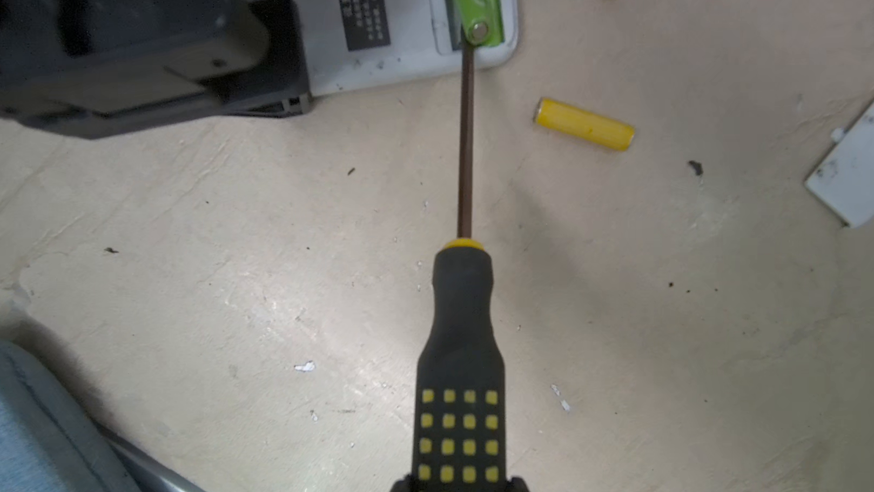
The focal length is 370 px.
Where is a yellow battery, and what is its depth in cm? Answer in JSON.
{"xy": [584, 131], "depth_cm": 15.8}
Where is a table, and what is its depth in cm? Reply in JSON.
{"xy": [674, 344], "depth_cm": 18.2}
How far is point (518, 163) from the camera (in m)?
0.17
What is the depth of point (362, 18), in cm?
14.1
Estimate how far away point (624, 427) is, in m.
0.19
